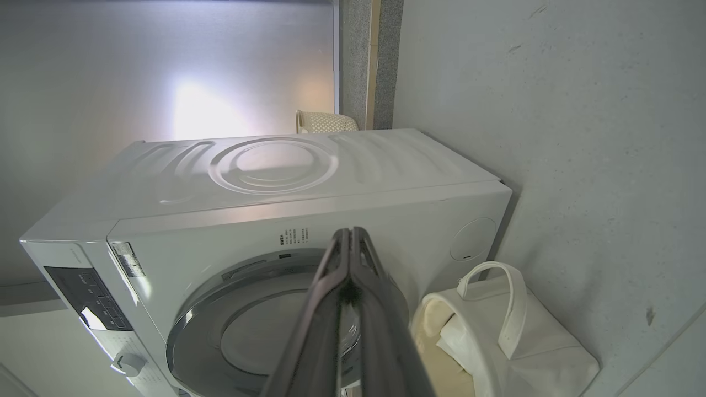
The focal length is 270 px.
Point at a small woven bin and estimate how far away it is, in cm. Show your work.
Pixel: (326, 121)
Edge pixels: (296, 122), (356, 122)
Span in pixels = 356 - 296 = 60 px
Physical span ≈ 26.8 cm
Distance from the camera = focal length * physical span / span in pixels = 270 * 26.8 / 60 = 120.6 cm
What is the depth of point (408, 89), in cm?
100.4
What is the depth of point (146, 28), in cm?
105.0
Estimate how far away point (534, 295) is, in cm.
53.6
